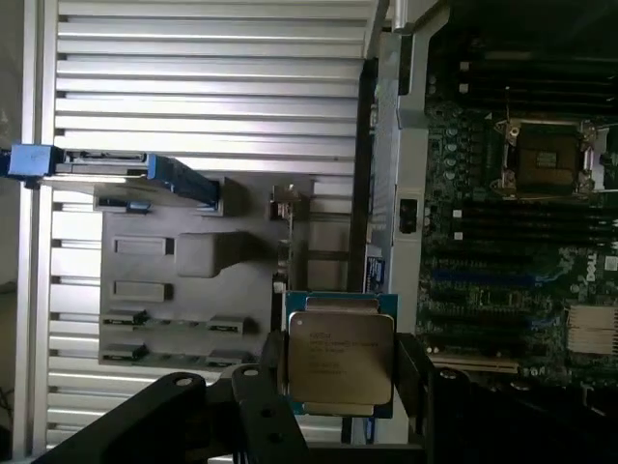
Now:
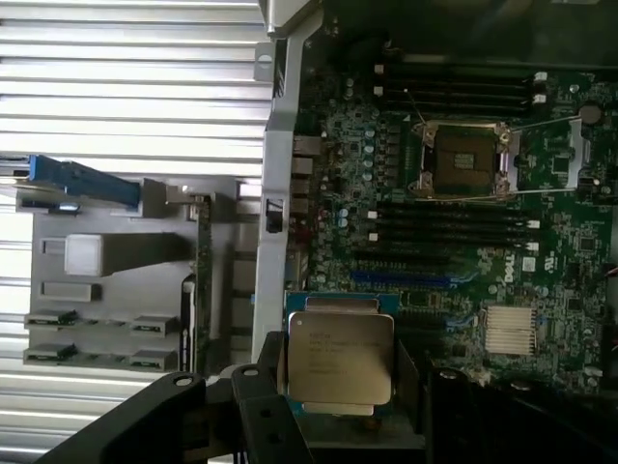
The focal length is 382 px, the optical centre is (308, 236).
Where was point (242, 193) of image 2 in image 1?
[316, 191]
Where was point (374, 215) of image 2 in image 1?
[459, 213]
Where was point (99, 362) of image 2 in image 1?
[173, 362]
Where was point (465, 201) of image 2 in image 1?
[548, 200]
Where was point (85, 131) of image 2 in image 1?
[154, 129]
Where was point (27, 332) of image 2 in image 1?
[98, 331]
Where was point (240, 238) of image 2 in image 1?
[314, 237]
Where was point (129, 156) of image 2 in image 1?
[200, 153]
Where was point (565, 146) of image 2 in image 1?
out of view
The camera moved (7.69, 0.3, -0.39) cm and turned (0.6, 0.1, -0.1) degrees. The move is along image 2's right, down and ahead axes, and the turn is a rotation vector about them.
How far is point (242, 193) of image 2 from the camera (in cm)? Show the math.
In image 1: (316, 191)
Lens distortion: small
Corrected for the turn = (316, 191) rotated by (-0.6, -0.1, 0.1) degrees = (315, 195)
Parallax in x = 315 - 242 = 73 px
Pixels from centre = 315 - 308 = 7 px
Depth = (focal length · move right - pixels from centre · move ahead) / parallax = (382 · 7.69 - 7 · (-0.39)) / 73 = (2937.58 - (-2.73)) / 73 = 2940.31 / 73 = 40.3 cm
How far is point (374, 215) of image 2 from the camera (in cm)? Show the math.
In image 1: (459, 213)
Lens distortion: small
Corrected for the turn = (459, 213) rotated by (-0.6, -0.1, 0.1) degrees = (458, 217)
Parallax in x = 458 - 374 = 84 px
Pixels from centre = 458 - 308 = 150 px
Depth = (focal length · move right - pixels from centre · move ahead) / parallax = (382 · 7.69 - 150 · (-0.39)) / 84 = (2937.58 - (-58.5)) / 84 = 2996.08 / 84 = 35.7 cm
